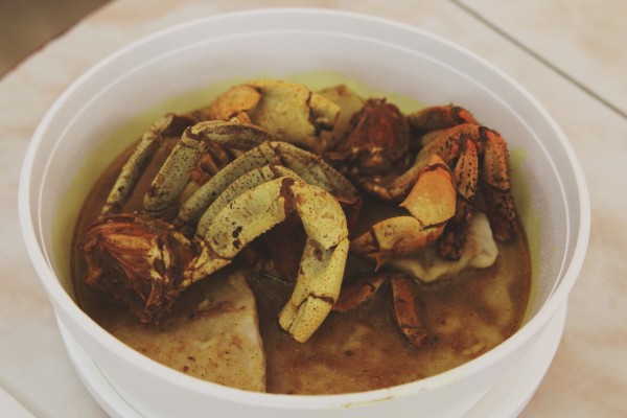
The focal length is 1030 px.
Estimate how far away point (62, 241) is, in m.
0.317
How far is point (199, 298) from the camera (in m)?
0.307
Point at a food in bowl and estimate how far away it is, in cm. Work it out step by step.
Position in the image: (305, 240)
Edges: (76, 244), (525, 240)
Apparent size = √((525 − 76)² + (244 − 240)²) = 449 px
Real size ≈ 13.4 cm
Distance from the camera = focal length × real size / apparent size = 1030 × 13.4 / 449 = 30.7 cm
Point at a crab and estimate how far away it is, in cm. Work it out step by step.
Position in the image: (221, 222)
Edges: (83, 236), (356, 199)
Apparent size = √((356 − 83)² + (236 − 199)²) = 275 px
Real size ≈ 8.0 cm
Distance from the camera = focal length × real size / apparent size = 1030 × 8.0 / 275 = 30.0 cm
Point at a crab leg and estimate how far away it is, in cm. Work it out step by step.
Position in the image: (260, 160)
Edges: (181, 206), (333, 168)
Apparent size = √((333 − 181)² + (206 − 168)²) = 157 px
Real size ≈ 4.7 cm
Distance from the camera = focal length × real size / apparent size = 1030 × 4.7 / 157 = 30.8 cm
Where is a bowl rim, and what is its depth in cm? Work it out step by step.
Position in the image: (289, 400)
Edges: (22, 225), (582, 250)
Apparent size = √((582 − 22)² + (250 − 225)²) = 561 px
Real size ≈ 14.1 cm
Distance from the camera = focal length × real size / apparent size = 1030 × 14.1 / 561 = 25.9 cm
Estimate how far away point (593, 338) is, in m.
0.328
